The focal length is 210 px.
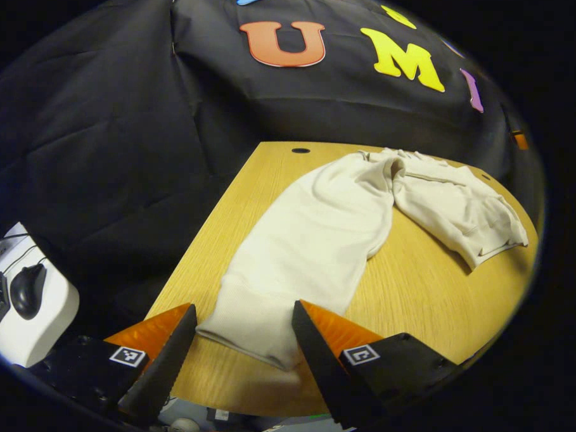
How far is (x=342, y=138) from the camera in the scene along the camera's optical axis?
0.646 m

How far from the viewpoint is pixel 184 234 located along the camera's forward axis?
0.691 metres

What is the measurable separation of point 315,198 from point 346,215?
5.2cm

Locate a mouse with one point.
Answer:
(27, 288)

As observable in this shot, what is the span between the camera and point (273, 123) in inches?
24.66

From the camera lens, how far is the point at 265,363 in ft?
0.318

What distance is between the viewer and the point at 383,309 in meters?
0.137

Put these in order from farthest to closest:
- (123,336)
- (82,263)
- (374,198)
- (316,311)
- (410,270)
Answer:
1. (82,263)
2. (374,198)
3. (410,270)
4. (316,311)
5. (123,336)

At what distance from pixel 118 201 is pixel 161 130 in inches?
11.05

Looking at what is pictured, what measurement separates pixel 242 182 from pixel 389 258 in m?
0.252

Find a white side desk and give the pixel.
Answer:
(47, 307)

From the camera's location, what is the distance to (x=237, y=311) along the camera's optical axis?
12.3 centimetres

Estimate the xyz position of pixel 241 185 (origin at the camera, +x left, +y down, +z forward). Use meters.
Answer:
(0.073, -0.055, 0.314)

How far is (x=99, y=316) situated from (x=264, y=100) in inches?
40.70

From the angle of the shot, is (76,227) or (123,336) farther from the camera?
(76,227)

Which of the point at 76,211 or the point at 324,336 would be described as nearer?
the point at 324,336

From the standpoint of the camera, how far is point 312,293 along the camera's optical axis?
14.7 cm

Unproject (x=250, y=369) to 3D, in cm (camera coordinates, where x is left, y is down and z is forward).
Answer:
(1.7, 11.1, 9.2)

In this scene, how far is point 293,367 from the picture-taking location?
0.311 ft
